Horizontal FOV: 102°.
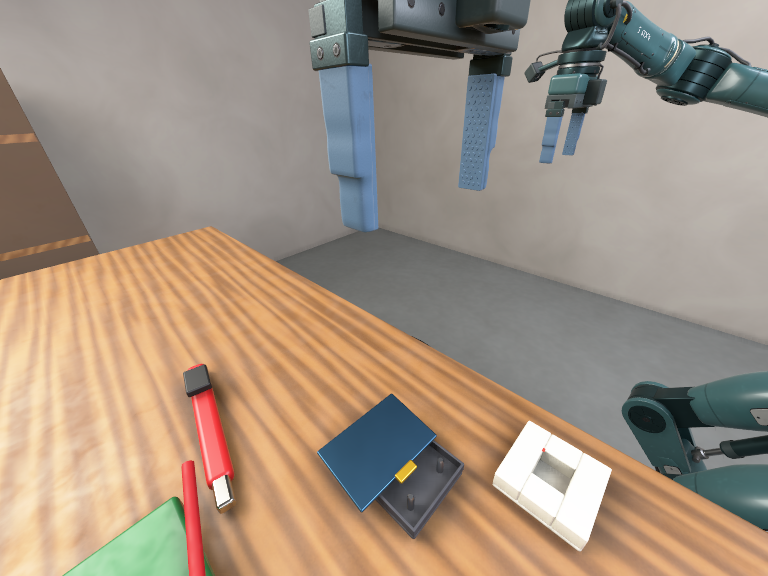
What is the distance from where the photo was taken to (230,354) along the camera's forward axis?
55.0 cm

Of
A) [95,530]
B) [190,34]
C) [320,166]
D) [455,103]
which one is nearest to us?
[95,530]

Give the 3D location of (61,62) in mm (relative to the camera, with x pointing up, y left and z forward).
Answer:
(1054, 1508, 1464)

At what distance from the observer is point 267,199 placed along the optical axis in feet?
7.87

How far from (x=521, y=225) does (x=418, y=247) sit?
881 mm

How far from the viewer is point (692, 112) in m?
1.46

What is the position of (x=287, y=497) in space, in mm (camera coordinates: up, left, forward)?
(-231, 106, 345)

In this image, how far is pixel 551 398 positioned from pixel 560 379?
0.452ft

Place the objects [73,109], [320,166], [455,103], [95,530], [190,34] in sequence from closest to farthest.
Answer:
[95,530] → [73,109] → [190,34] → [455,103] → [320,166]

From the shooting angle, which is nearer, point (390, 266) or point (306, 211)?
point (390, 266)

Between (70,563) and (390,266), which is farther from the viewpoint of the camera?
(390,266)

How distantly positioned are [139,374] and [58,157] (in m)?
1.79

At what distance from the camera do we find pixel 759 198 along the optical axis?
1.42 metres

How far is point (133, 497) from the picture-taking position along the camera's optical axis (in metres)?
0.35

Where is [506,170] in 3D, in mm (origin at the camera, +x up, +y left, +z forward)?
(807, -842, 2152)

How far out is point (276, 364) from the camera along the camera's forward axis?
525 millimetres

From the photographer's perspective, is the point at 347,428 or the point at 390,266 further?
the point at 390,266

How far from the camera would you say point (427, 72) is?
7.460ft

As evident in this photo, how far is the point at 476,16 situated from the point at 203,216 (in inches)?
93.57

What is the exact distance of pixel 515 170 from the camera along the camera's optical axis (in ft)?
6.93

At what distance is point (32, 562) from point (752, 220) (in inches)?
95.87

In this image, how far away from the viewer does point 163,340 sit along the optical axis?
0.59m

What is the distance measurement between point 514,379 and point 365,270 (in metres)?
1.36
